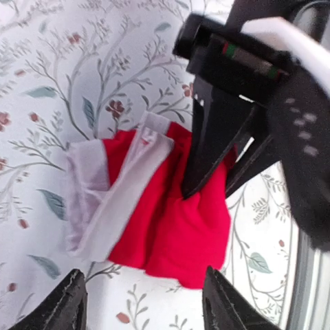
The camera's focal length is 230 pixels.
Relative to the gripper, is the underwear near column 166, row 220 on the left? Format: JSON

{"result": false}

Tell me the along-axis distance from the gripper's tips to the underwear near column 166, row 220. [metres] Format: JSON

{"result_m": 0.049}

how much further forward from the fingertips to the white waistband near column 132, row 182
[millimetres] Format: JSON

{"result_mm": 60}

